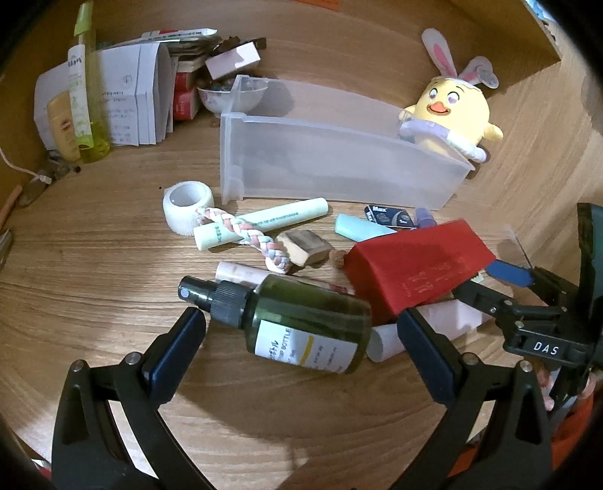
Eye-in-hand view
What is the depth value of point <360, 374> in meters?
0.118 metres
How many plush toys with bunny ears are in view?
Just one.
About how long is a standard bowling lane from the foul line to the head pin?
It is about 18 meters, or 60 feet, long.
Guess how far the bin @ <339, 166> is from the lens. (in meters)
0.182 metres
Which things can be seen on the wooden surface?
There is a dark green bottle, a red box, a clear plastic bin, a white roll of tape, a braided rope, some tubes, papers and a plush toy.
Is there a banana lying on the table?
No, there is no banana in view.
